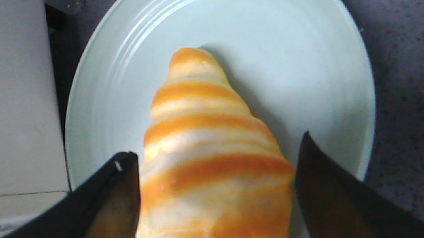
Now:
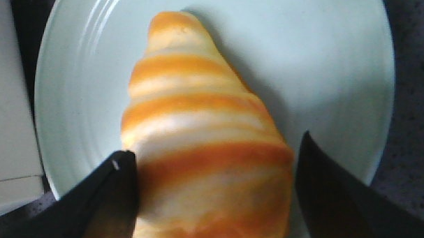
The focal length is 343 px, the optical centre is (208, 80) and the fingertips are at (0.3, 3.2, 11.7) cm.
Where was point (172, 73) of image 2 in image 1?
[192, 96]
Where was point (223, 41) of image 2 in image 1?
[233, 74]
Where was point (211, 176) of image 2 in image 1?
[227, 181]
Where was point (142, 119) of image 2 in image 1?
[166, 133]
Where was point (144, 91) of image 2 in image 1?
[167, 111]
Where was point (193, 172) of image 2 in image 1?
[212, 178]
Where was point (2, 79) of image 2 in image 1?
[40, 104]
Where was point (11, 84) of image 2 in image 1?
[47, 109]
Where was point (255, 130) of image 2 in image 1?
[263, 146]
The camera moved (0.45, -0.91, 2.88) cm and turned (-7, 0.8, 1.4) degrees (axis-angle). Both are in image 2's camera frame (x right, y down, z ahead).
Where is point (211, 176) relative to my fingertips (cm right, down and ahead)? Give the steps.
Match in image 1: (227, 181)
Lens distortion: small
With the camera's turn undone = (227, 181) rotated by (7, -0.8, -1.4) degrees = (224, 136)
Shift in y = 136 - 176 = -40 px
Pixels from centre = 136 - 80 = 56 px
Depth = (focal length · move down - pixels from centre · move ahead) / shift = (343 · (-0.91) - 56 · 2.88) / (-40) = (-312.13 - 161.28) / (-40) = -473.41 / (-40) = 11.8 cm
Right of the camera = (x - centre x) · depth / focal length = (211 - 208) · 11.8 / 343 = 0.1 cm
Down from the camera = (y - centre y) · depth / focal length = (176 - 80) · 11.8 / 343 = 3.3 cm
From the fingertips = (right, down, depth) - fingertips = (0.1, 3.3, 11.8) - (0.3, 3.2, 11.7) = (-0.2, 0.1, 0.1) cm
Would the fingertips close on that exact spot? yes
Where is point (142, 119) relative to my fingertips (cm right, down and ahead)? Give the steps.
Match in image 1: (166, 133)
Lens distortion: small
With the camera's turn undone = (166, 133) rotated by (7, -0.8, -1.4) degrees = (162, 92)
Shift in y = 92 - 119 = -27 px
Pixels from centre = 92 - 80 = 12 px
Depth = (focal length · move down - pixels from centre · move ahead) / shift = (343 · (-0.91) - 12 · 2.88) / (-27) = (-312.13 - 34.56) / (-27) = -346.69 / (-27) = 12.8 cm
Right of the camera = (x - centre x) · depth / focal length = (142 - 208) · 12.8 / 343 = -2.5 cm
Down from the camera = (y - centre y) · depth / focal length = (119 - 80) · 12.8 / 343 = 1.5 cm
From the fingertips = (right, down, depth) - fingertips = (-2.5, 1.5, 12.8) - (0.3, 3.2, 11.7) = (-2.8, -1.7, 1.1) cm
Would the fingertips close on that exact spot? no
